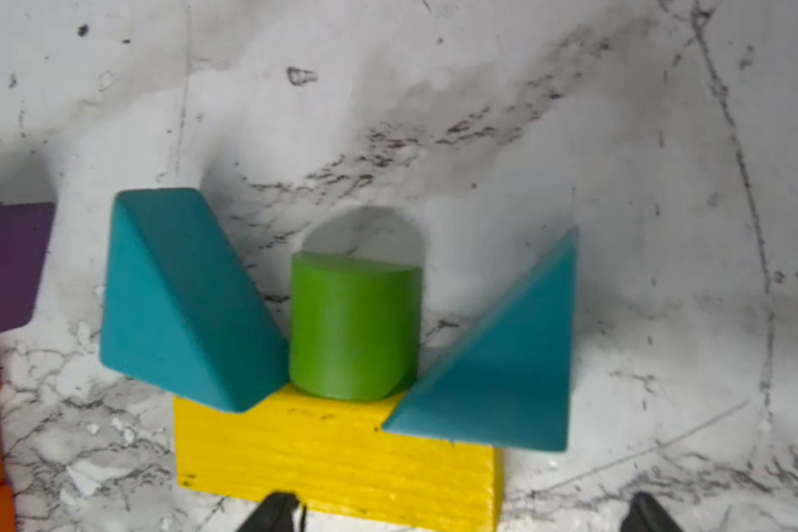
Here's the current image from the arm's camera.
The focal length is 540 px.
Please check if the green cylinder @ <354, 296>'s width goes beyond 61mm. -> no
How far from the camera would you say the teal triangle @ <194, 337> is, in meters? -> Close to 0.128m.
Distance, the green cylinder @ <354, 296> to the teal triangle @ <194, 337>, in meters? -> Around 0.039m.
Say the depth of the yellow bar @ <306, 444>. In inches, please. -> That's 5.5in.
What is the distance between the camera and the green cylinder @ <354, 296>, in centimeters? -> Somewhere near 13.1cm.
